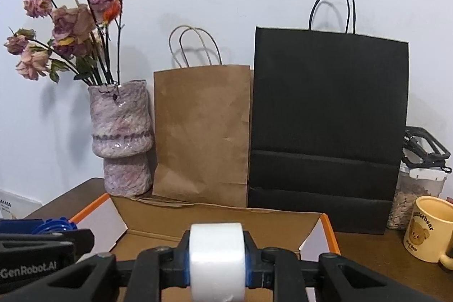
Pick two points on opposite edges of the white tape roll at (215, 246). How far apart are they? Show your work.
Real size ≈ 2.2 cm
Opposite edges: (189, 265), (245, 263)
Apparent size = √((245 - 189)² + (265 - 263)²) = 56 px
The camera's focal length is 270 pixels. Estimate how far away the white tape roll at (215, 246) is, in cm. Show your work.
Depth = focal length × real size / apparent size = 270 × 2.2 / 56 = 10.6 cm
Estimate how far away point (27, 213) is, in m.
0.90
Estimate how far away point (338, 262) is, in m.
0.08
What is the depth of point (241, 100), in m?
0.47
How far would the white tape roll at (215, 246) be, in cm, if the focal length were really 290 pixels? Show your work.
Depth = focal length × real size / apparent size = 290 × 2.2 / 56 = 11.4 cm
